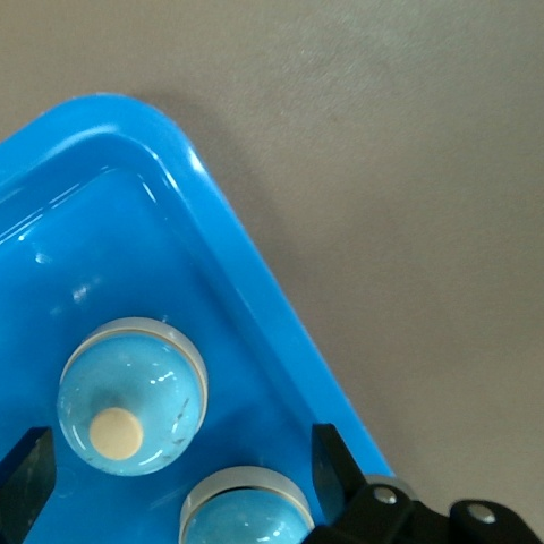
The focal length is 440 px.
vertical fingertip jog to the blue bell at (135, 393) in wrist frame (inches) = 0.6 up
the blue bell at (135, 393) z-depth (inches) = 6.5
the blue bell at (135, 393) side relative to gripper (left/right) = left
